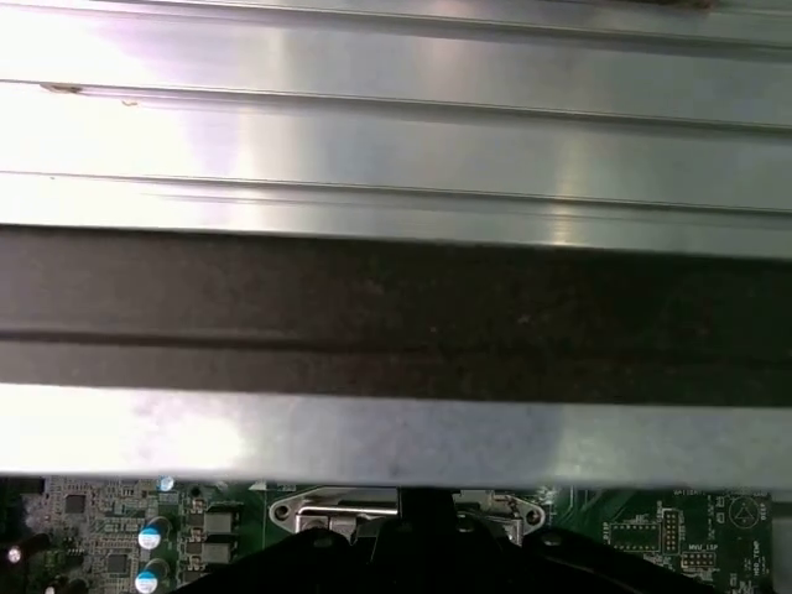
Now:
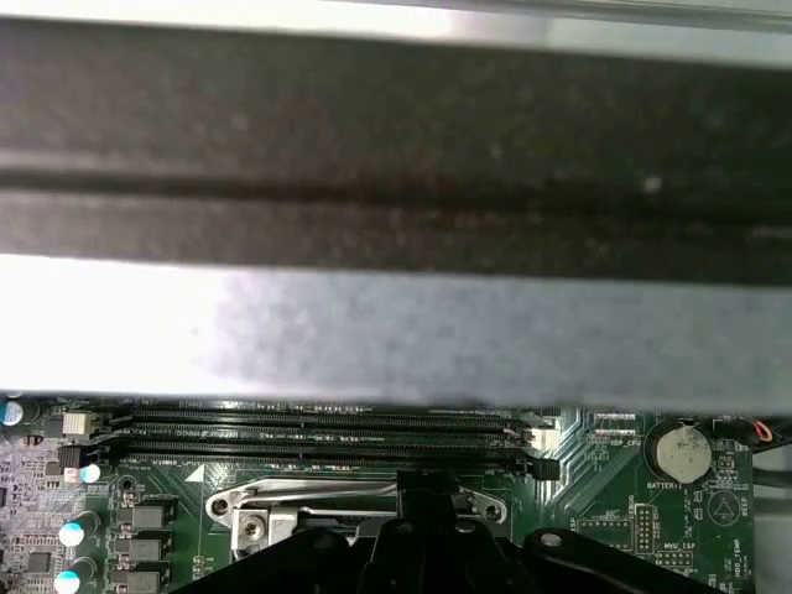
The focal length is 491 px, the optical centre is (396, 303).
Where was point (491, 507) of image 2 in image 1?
[531, 513]
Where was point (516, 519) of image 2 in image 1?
[553, 522]
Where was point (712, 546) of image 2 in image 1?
[733, 547]
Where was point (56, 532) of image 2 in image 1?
[132, 536]
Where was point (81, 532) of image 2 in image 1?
[157, 537]
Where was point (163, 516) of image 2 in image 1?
[231, 522]
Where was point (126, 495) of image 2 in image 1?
[195, 502]
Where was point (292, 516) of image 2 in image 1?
[351, 522]
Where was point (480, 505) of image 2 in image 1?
[522, 511]
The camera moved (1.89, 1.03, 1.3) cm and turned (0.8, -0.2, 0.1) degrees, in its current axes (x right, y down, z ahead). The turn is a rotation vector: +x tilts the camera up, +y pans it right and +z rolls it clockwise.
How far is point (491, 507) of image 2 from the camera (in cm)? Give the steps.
In image 1: (531, 513)
Lens distortion: small
Corrected for the turn = (531, 513) rotated by (-0.8, 0.2, -0.1) degrees = (534, 521)
Disparity in x = 534 - 491 = 43 px
Pixels from centre = 534 - 396 = 138 px
Depth = (focal length * move right - pixels from centre * move ahead) / disparity = (491 * 1.89 - 138 * 1.3) / 43 = (927.99 - 179.4) / 43 = 748.59 / 43 = 17.4 cm
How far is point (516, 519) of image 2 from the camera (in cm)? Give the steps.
In image 1: (553, 522)
Lens distortion: small
Corrected for the turn = (553, 522) rotated by (-0.8, 0.2, -0.1) degrees = (556, 530)
Disparity in x = 556 - 516 = 40 px
Pixels from centre = 556 - 396 = 160 px
Depth = (focal length * move right - pixels from centre * move ahead) / disparity = (491 * 1.89 - 160 * 1.3) / 40 = (927.99 - 208) / 40 = 719.99 / 40 = 18.0 cm
